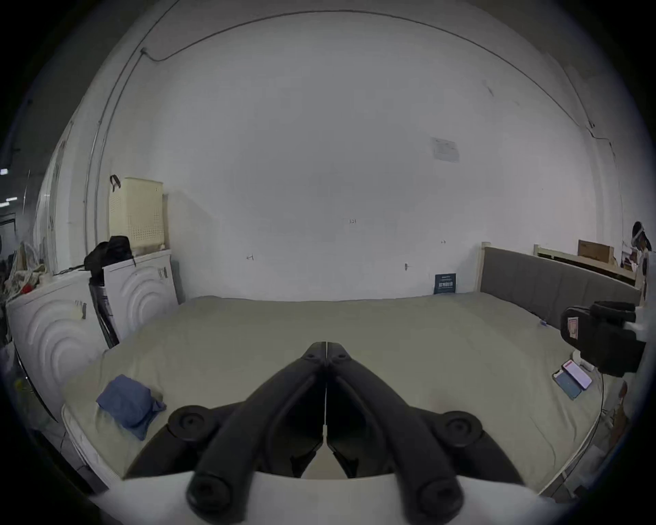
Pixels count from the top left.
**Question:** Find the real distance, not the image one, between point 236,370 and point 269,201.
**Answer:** 0.92 metres

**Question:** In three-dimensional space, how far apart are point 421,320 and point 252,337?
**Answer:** 0.74 metres

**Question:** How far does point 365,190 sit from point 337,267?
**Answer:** 0.49 metres

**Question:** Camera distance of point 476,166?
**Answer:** 1.01 metres

